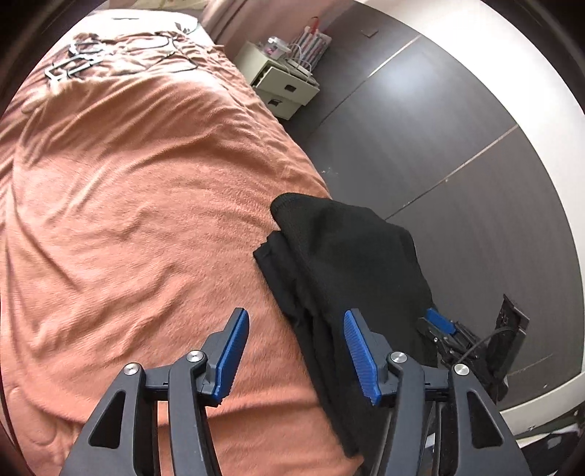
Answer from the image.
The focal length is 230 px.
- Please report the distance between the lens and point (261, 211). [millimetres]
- 276 mm
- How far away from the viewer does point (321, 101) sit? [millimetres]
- 1141 mm
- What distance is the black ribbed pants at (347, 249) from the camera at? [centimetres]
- 22.8 cm
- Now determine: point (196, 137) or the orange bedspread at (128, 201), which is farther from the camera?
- point (196, 137)
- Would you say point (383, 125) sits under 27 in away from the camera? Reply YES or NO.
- NO
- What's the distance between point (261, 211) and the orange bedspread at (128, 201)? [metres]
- 0.161 m
